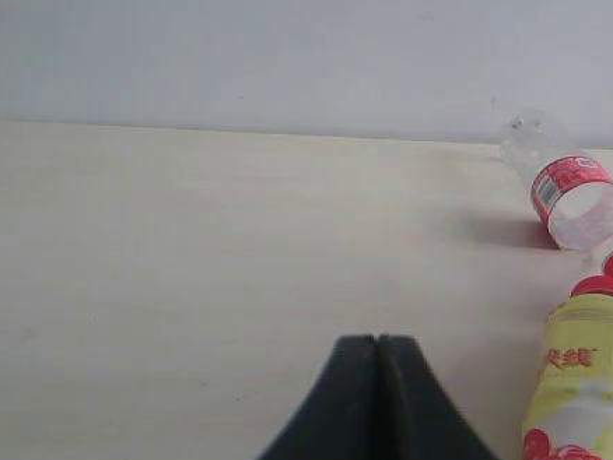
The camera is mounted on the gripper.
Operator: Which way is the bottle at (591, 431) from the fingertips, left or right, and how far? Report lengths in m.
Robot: 0.092 m right, more or less.
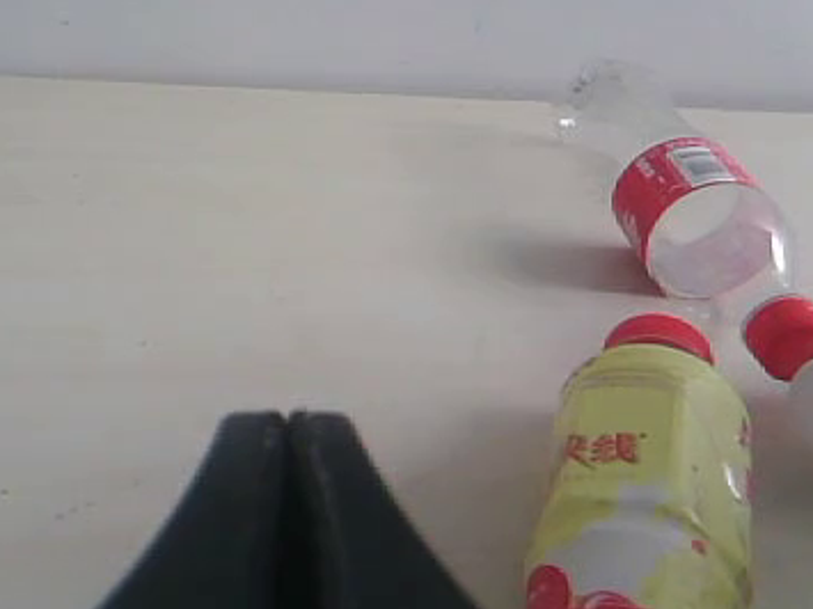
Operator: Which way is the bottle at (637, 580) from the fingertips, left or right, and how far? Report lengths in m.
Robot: 0.091 m right, more or less.
